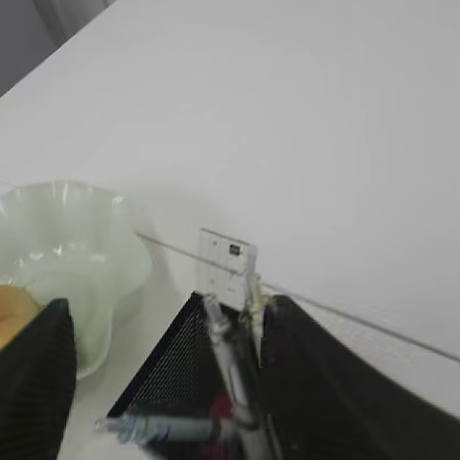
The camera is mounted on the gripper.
The gripper's remaining advance to be level with the ruler near x=225, y=264 is 82 mm.
In the left-right direction, the ruler near x=225, y=264 is displaced from the claw by 29 mm right.
